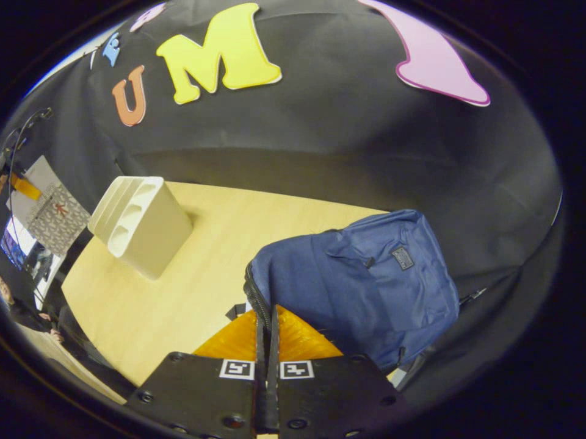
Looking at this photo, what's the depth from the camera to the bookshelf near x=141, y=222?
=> About 34.8 centimetres from the camera.
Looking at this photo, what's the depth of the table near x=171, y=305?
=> About 37.7 centimetres from the camera.
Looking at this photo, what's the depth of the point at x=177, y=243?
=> About 48.5 centimetres from the camera.
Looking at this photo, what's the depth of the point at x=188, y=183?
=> About 72.8 centimetres from the camera.
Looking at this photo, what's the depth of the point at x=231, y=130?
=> About 43.2 centimetres from the camera.
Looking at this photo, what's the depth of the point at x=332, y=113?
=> About 31.4 centimetres from the camera.
